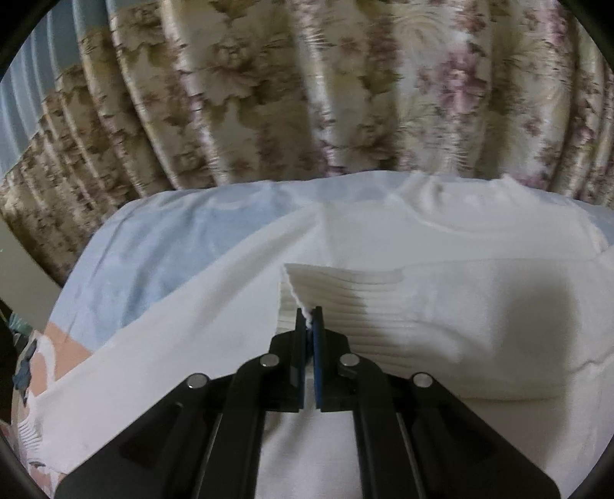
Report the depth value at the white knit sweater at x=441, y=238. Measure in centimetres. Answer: 16.6 centimetres from the camera.
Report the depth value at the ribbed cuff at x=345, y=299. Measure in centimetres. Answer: 13.7 centimetres from the camera.
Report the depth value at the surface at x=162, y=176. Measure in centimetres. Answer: 48.2 centimetres from the camera.
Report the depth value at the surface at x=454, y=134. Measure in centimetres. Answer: 29.0 centimetres from the camera.
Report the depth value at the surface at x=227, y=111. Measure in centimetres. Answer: 33.7 centimetres from the camera.
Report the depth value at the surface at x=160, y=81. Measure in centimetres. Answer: 32.3 centimetres from the camera.
